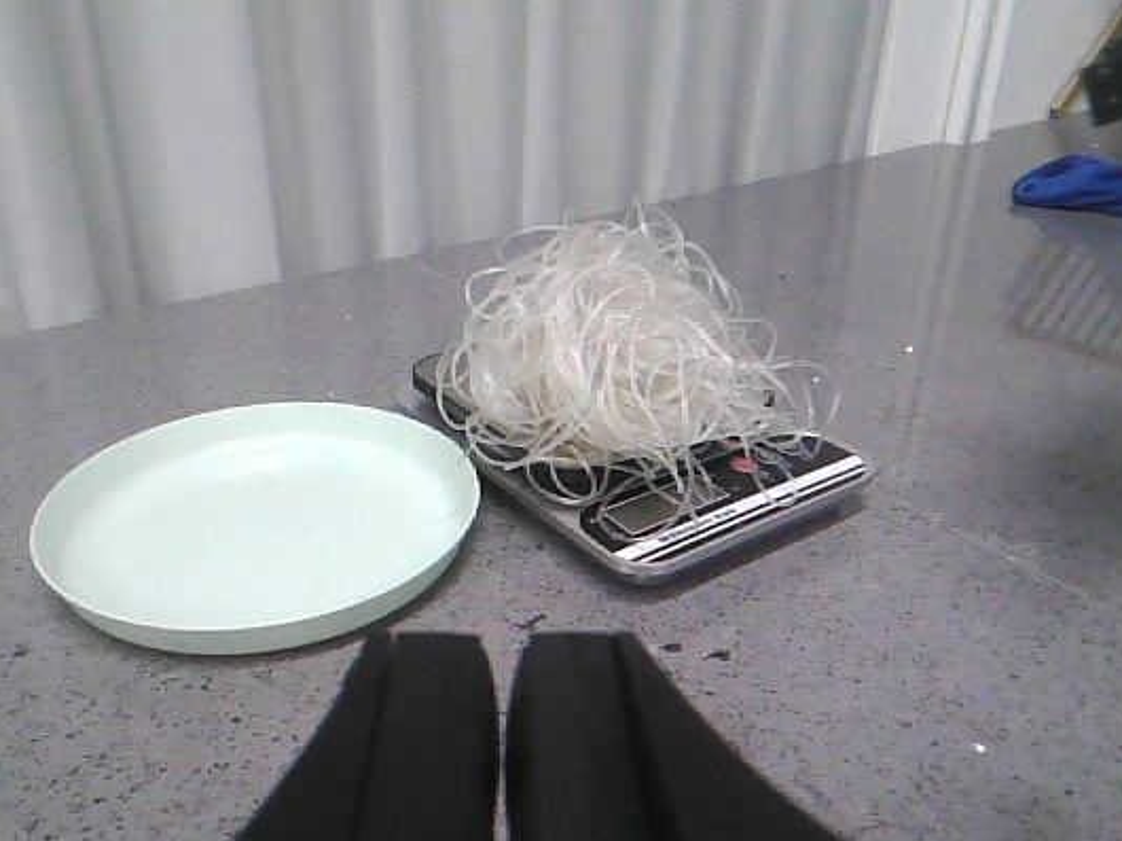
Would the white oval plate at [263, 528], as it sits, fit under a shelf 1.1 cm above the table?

No.

